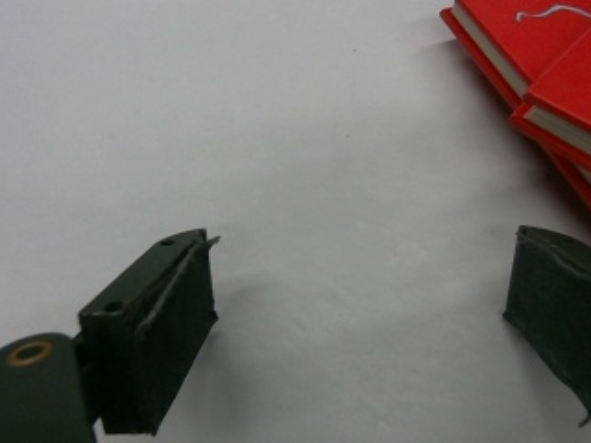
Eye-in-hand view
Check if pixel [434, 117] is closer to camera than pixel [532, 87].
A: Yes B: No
B: No
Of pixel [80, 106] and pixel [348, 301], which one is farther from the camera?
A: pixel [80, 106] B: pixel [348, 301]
A: pixel [80, 106]
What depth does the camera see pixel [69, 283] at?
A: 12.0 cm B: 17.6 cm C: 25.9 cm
A: 12.0 cm
